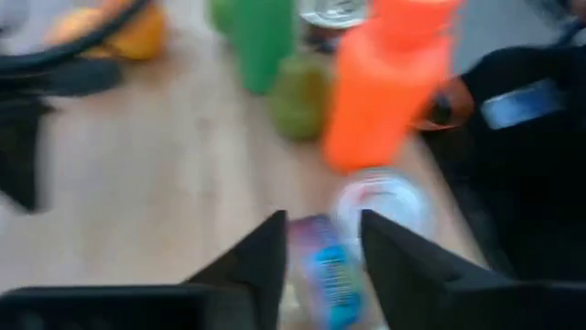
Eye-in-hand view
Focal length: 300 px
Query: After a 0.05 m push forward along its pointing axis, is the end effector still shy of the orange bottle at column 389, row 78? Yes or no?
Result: Yes.
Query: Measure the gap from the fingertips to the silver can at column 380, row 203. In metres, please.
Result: roughly 0.151 m
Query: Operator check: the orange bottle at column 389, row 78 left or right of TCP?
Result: Should be right.
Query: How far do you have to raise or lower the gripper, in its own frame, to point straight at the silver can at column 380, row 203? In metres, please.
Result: The gripper's vertical error to the silver can at column 380, row 203, expressed in its own frame, is 0.057 m down.
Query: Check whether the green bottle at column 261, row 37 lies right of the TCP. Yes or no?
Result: No.
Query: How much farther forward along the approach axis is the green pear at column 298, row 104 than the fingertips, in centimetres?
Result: The green pear at column 298, row 104 is 17.0 cm ahead.
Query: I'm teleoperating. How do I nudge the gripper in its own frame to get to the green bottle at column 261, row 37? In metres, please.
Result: Measured from the fingertips in the tool frame, the green bottle at column 261, row 37 lies 0.042 m left, 0.076 m up and 0.203 m forward.
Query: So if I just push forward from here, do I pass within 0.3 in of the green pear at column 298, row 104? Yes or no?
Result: No.
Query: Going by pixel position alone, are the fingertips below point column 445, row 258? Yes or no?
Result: No.
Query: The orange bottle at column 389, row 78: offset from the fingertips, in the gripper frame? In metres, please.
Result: Move 0.047 m right, 0.045 m up and 0.093 m forward.
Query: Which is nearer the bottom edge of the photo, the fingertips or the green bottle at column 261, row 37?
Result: The fingertips are nearer the bottom of the photo than the green bottle at column 261, row 37.
